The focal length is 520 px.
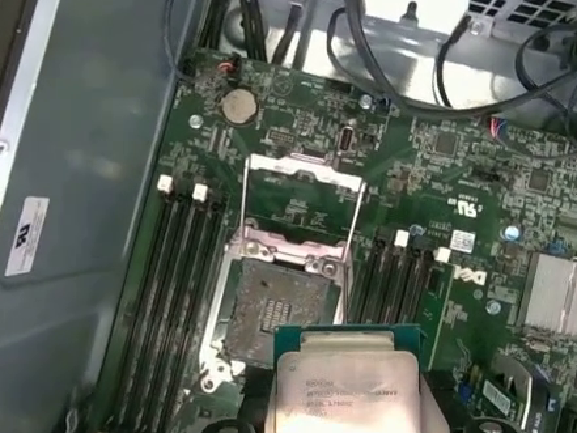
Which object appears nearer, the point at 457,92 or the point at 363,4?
the point at 363,4

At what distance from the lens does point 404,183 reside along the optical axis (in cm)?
30.0

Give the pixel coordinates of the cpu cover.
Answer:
(302,168)

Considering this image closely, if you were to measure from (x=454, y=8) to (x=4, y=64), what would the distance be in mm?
176

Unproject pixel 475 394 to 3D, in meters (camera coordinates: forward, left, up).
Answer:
(0.278, -0.101, -0.096)

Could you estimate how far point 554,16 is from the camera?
28.1 centimetres

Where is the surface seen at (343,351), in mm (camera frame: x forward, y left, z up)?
(162, -17, -41)

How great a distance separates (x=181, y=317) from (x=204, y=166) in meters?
0.088

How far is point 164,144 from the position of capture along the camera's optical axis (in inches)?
12.21

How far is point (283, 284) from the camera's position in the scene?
0.300m

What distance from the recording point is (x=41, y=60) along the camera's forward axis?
0.162 m

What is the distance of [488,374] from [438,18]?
0.183 meters

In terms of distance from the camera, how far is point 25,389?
0.236 m

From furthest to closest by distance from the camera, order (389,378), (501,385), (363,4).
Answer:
(501,385) → (363,4) → (389,378)

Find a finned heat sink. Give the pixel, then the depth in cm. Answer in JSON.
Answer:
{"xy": [572, 296], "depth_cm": 28.4}

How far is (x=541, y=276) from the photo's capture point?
0.935 ft

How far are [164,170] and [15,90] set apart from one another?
15.0 centimetres

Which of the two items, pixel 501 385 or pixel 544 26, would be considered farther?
pixel 544 26

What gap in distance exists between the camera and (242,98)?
30.1cm
